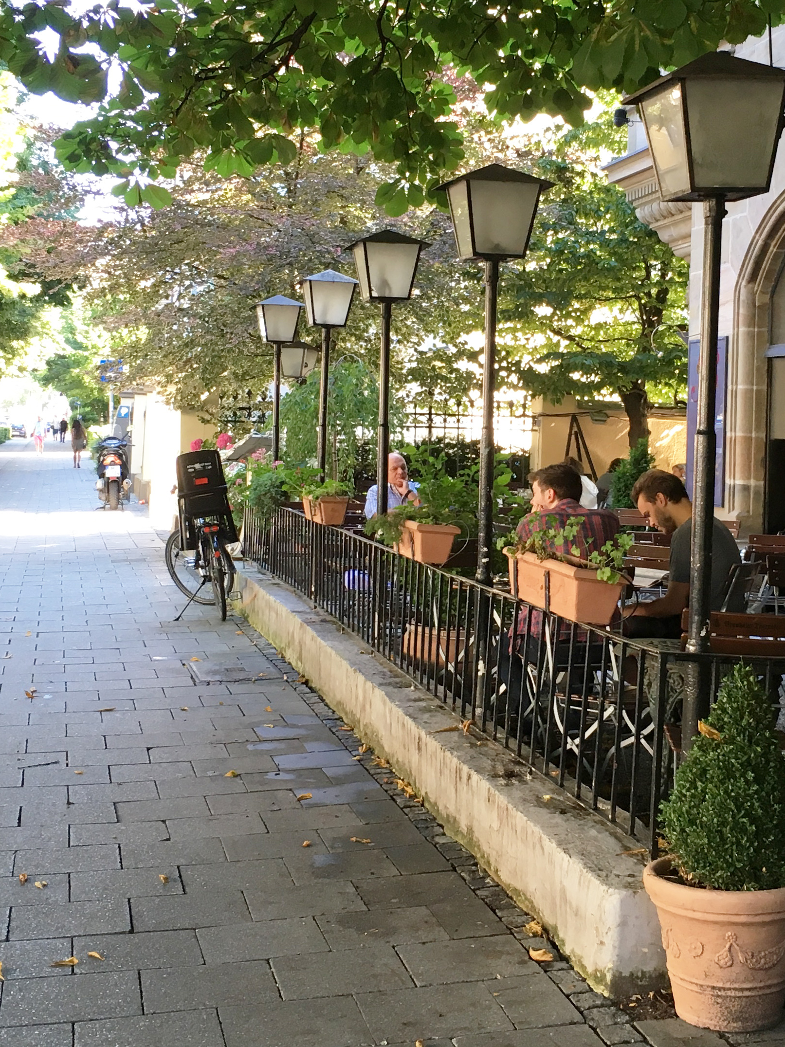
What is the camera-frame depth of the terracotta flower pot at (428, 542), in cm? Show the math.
Edges: (401, 534), (451, 548)
True size across the line of sight ≈ 27.8 cm
Size in the image = √((451 − 401)² + (548 − 534)²) = 52 px
Focal length ≈ 1430 px
Depth = focal length × true size ÷ size in the image = 1430 × 27.8 ÷ 52 = 764.5 cm
